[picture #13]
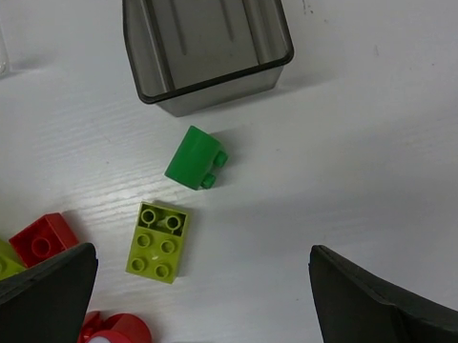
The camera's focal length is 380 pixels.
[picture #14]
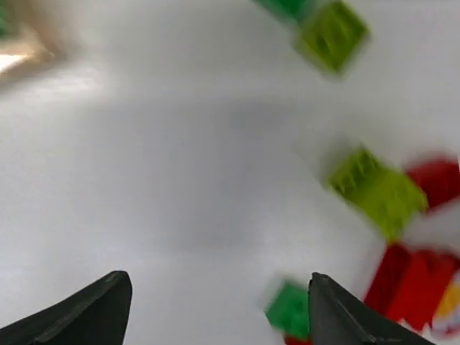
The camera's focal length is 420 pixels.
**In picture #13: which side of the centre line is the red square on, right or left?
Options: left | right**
left

